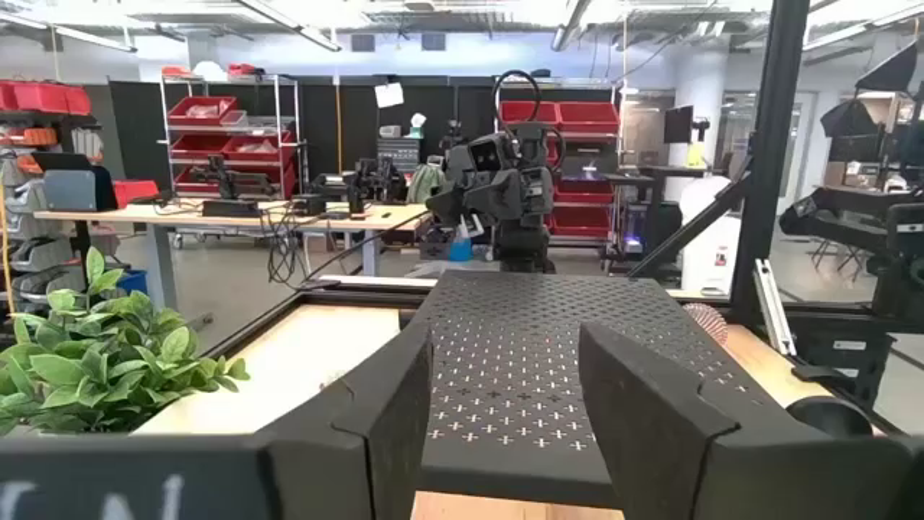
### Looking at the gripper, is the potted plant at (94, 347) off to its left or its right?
left

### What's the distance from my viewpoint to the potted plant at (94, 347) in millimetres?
306mm

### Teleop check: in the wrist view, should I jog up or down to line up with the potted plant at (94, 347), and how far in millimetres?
100mm down

